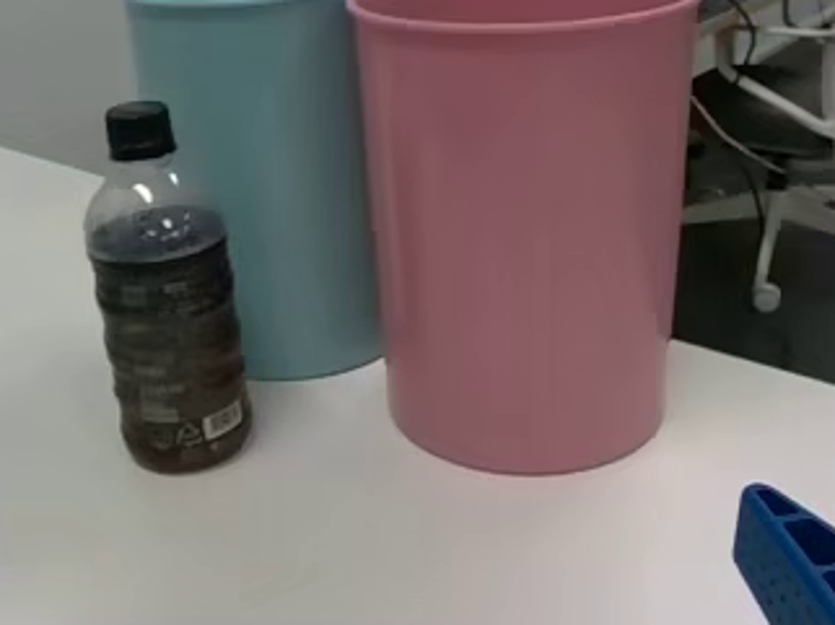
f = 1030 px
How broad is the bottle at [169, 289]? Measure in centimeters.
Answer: The real width of the bottle at [169, 289] is roughly 6.5 cm.
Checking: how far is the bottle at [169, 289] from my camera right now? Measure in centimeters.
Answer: Measured from the camera, the bottle at [169, 289] is 47.6 cm away.
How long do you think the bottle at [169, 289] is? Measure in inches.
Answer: The longest visible dimension of the bottle at [169, 289] is 7.4 in.
